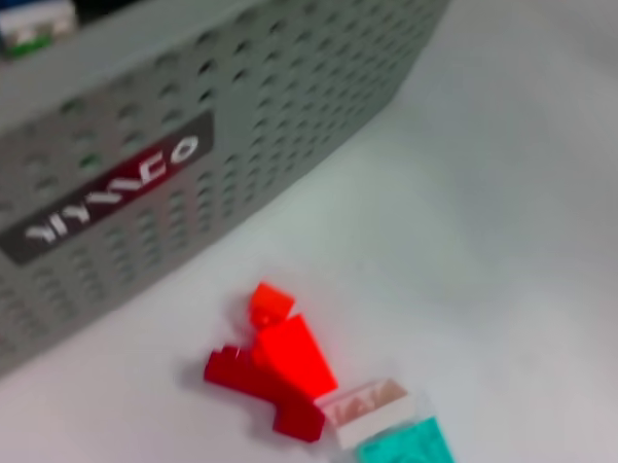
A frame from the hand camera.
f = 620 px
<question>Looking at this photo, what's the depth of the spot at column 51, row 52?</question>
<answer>101 millimeters.</answer>
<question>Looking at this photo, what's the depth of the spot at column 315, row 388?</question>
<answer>231 millimeters.</answer>
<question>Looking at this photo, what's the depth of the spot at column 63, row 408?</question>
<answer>224 millimeters.</answer>
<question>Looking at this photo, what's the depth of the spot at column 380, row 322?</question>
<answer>259 millimeters.</answer>
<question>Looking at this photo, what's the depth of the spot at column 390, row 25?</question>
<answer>199 millimeters.</answer>
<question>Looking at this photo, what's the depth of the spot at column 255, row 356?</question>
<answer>233 millimeters.</answer>
